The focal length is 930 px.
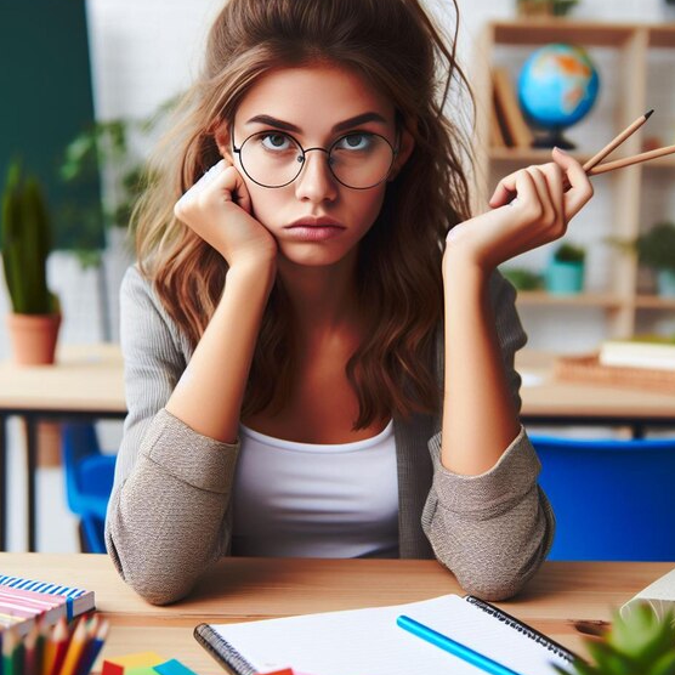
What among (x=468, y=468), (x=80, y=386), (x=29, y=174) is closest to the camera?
(x=468, y=468)

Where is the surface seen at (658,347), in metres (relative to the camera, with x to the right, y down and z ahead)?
(0.79, 0.03, 2.29)

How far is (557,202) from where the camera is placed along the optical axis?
1.14m

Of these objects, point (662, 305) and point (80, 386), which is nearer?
point (80, 386)

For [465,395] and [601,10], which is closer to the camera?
[465,395]

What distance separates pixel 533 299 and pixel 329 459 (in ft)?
10.6

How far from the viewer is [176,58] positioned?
445 cm

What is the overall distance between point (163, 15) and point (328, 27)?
356cm

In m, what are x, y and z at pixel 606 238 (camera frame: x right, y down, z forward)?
(1.28, -0.47, 4.43)

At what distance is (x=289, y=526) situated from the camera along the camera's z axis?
4.14ft

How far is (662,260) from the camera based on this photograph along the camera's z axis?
432 centimetres

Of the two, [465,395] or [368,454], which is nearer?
[465,395]

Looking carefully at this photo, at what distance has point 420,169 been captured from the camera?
135 centimetres

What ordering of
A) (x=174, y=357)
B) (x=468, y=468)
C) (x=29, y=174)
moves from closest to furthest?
(x=468, y=468) < (x=174, y=357) < (x=29, y=174)

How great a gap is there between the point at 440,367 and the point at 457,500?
307 millimetres

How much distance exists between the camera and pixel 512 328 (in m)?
1.34

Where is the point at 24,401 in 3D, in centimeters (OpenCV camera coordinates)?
(-67, 14, 199)

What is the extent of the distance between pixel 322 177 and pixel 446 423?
32 centimetres

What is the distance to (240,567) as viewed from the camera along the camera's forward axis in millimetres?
1040

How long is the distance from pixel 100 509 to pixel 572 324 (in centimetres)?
309

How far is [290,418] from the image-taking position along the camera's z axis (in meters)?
1.30

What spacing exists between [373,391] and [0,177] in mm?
3319

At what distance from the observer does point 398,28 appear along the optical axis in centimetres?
123
